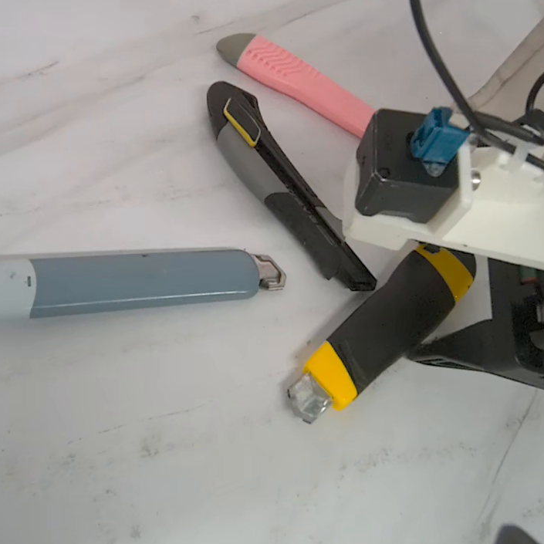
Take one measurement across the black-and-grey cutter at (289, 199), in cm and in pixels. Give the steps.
True span ~ 14.7 cm
Opposite edges: (211, 86), (350, 288)
Apparent span = sqrt((350 - 211)**2 + (288 - 86)**2) = 245 px
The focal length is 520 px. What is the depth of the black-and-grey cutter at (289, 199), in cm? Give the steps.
Depth = focal length * true span / apparent span = 520 * 14.7 / 245 = 31.2 cm
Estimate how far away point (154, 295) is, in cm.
25.6
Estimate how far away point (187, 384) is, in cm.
25.2
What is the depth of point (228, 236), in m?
0.302
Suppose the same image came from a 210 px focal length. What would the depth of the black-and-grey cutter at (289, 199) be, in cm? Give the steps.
Depth = focal length * true span / apparent span = 210 * 14.7 / 245 = 12.6 cm
